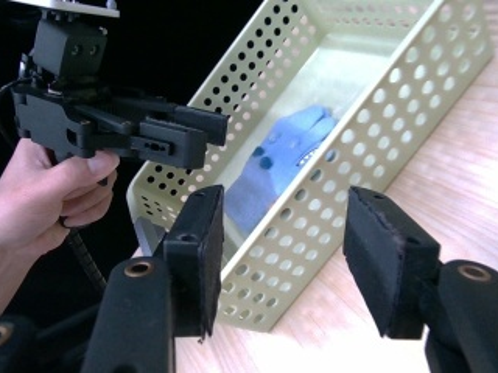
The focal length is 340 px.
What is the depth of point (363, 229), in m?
0.090
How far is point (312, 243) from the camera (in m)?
0.233
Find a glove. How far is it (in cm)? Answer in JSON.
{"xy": [299, 132], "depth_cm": 31.4}
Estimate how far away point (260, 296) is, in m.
0.237
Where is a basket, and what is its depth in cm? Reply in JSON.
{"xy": [324, 41], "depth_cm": 38.7}
